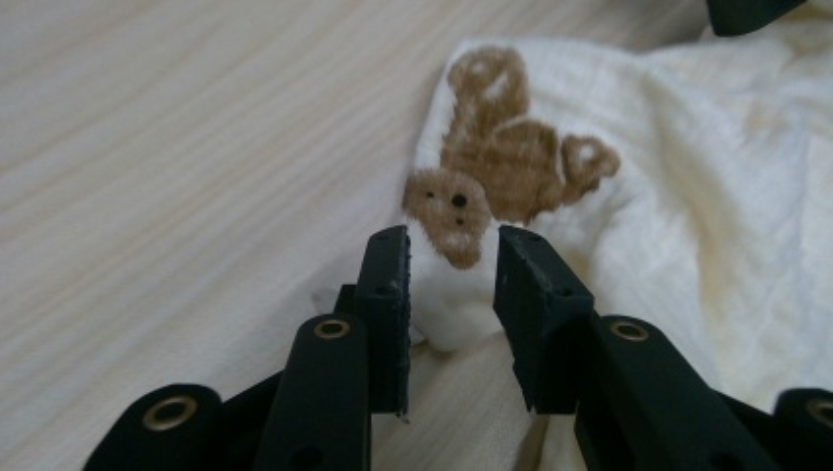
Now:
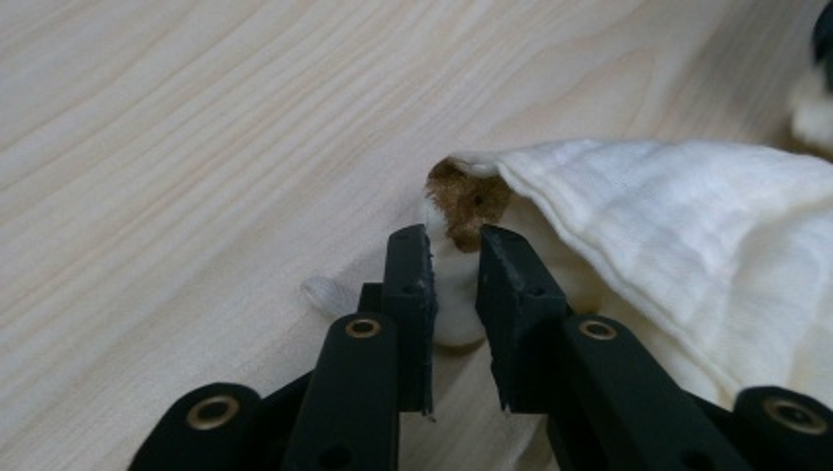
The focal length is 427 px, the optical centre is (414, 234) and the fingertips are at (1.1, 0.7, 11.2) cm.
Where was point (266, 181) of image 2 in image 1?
[278, 198]
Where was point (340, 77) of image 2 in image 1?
[349, 105]
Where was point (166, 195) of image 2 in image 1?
[183, 208]
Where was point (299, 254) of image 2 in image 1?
[309, 267]
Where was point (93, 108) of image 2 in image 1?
[115, 124]
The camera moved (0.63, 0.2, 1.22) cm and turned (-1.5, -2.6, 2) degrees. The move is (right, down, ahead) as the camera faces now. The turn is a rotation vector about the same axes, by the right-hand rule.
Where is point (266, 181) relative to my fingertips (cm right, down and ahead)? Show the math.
In image 1: (278, 198)
Lens distortion: small
Without the rotation = (278, 198) rotated by (1.5, 2.6, -2) degrees = (297, 192)
Disparity in x = 297 − 266 = 31 px
Pixels from centre = 297 − 414 = -117 px
Depth = (focal length × move right − pixels from centre × move ahead) / disparity = (427 × 0.63 − (-117) × 1.22) / 31 = (269.01 − (-142.74)) / 31 = 411.75 / 31 = 13.3 cm
Right of the camera = (x − centre x) × depth / focal length = (266 − 414) × 13.3 / 427 = -4.6 cm
Down from the camera = (y − centre y) × depth / focal length = (181 − 234) × 13.3 / 427 = -1.7 cm
From the fingertips = (right, down, depth) − fingertips = (-4.6, -1.7, 13.3) − (1.1, 0.7, 11.2) = (-5.7, -2.4, 2.1) cm
Between the fingers? no
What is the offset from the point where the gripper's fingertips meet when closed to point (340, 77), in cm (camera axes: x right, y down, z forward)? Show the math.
In image 1: (349, 105)
Lens distortion: small
Without the rotation = (349, 105) rotated by (1.5, 2.6, -2) degrees = (364, 96)
Disparity in x = 364 − 340 = 24 px
Pixels from centre = 364 − 414 = -50 px
Depth = (focal length × move right − pixels from centre × move ahead) / disparity = (427 × 0.63 − (-50) × 1.22) / 24 = (269.01 − (-61)) / 24 = 330.01 / 24 = 13.8 cm
Right of the camera = (x − centre x) × depth / focal length = (340 − 414) × 13.8 / 427 = -2.4 cm
Down from the camera = (y − centre y) × depth / focal length = (77 − 234) × 13.8 / 427 = -5.1 cm
From the fingertips = (right, down, depth) − fingertips = (-2.4, -5.1, 13.8) − (1.1, 0.7, 11.2) = (-3.5, -5.8, 2.6) cm
Between the fingers? no
